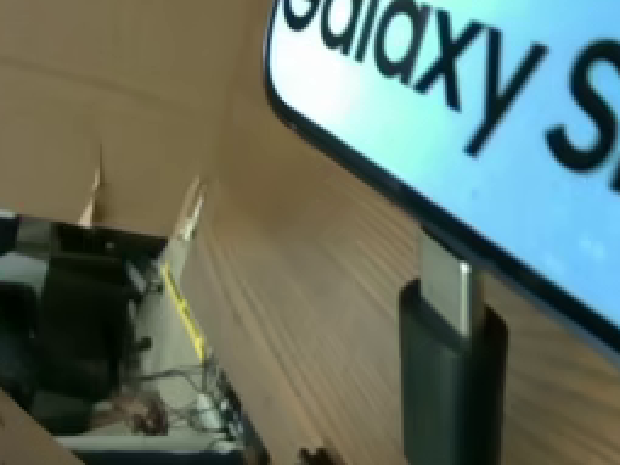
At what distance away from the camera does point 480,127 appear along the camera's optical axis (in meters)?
0.062

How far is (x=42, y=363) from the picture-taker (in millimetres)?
3596

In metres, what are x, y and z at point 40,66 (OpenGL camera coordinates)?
(-0.258, 0.163, -0.844)

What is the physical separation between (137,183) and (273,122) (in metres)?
0.210

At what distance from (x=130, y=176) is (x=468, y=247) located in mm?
879

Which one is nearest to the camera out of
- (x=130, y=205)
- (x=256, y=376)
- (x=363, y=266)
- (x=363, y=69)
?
(x=363, y=69)

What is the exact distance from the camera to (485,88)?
0.203 ft

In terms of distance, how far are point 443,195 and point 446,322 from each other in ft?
0.064

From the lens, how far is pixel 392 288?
548mm

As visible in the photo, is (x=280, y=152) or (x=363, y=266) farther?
(x=280, y=152)

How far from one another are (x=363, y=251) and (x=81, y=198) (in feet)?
1.390

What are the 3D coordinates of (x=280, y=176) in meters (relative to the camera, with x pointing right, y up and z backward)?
(-0.023, 0.052, -0.754)

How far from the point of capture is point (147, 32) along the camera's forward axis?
86.4 cm

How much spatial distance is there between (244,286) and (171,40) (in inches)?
11.02

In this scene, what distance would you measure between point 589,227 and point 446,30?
0.076 feet

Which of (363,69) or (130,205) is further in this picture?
(130,205)

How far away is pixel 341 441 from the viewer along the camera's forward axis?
0.577 m

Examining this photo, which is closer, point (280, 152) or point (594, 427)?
point (594, 427)

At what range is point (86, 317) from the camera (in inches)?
146.90

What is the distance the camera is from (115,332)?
148.02 inches

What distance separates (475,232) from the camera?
62mm

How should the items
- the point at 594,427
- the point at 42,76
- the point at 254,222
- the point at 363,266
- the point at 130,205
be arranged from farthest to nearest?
the point at 130,205, the point at 42,76, the point at 254,222, the point at 363,266, the point at 594,427

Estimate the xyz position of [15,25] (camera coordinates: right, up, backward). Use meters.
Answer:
(-0.273, 0.197, -0.822)
